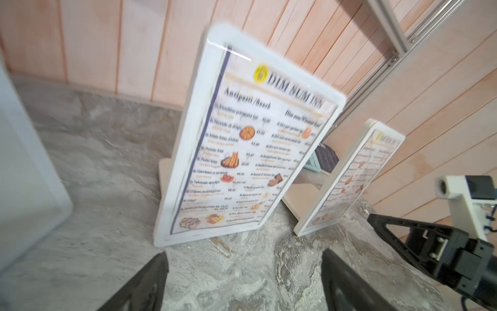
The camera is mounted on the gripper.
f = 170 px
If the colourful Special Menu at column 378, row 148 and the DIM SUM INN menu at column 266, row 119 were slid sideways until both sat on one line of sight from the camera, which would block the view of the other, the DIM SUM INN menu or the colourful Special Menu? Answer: The DIM SUM INN menu
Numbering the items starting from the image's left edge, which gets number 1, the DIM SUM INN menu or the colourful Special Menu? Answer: The DIM SUM INN menu
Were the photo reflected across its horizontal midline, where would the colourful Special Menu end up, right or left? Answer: Right
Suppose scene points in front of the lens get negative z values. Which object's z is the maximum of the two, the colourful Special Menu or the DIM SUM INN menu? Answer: The DIM SUM INN menu
